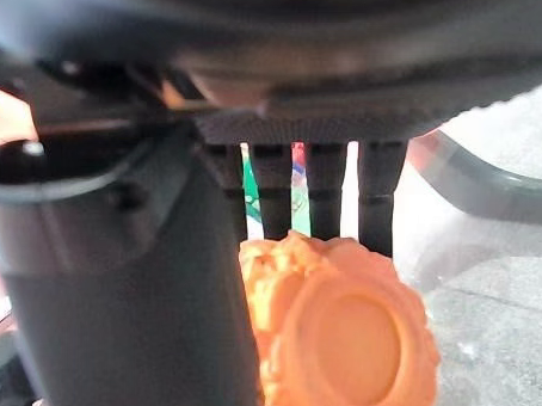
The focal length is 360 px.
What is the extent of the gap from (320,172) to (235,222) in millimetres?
38

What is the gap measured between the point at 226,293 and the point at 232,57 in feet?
0.116

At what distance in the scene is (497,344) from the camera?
49.7 cm

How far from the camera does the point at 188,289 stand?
0.054 m

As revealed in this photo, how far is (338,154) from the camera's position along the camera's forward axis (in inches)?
5.28

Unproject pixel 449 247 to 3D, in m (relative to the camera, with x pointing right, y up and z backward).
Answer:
(0.362, -0.090, -0.708)

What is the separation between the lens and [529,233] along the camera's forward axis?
0.569 metres

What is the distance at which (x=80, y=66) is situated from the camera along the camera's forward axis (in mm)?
50

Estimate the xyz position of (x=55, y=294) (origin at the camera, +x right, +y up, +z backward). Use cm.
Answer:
(-2.7, -1.2, -4.7)

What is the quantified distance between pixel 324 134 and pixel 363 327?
7.3cm

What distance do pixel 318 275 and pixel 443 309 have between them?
61.0 centimetres

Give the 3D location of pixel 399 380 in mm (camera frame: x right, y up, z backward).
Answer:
(44, -61, -116)

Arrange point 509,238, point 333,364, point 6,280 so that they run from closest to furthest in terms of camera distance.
point 6,280
point 333,364
point 509,238

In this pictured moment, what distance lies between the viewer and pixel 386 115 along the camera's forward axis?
2.58 inches

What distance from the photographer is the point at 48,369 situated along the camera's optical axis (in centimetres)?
5.1

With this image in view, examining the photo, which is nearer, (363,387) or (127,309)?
(127,309)

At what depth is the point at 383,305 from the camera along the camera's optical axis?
11.4 cm

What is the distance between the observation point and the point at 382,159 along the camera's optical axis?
0.147 metres

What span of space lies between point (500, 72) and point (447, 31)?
0.013 meters

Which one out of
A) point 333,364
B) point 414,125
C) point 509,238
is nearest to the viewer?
point 414,125

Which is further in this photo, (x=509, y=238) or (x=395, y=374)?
(x=509, y=238)

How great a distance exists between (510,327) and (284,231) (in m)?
0.529

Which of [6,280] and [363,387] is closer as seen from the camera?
[6,280]
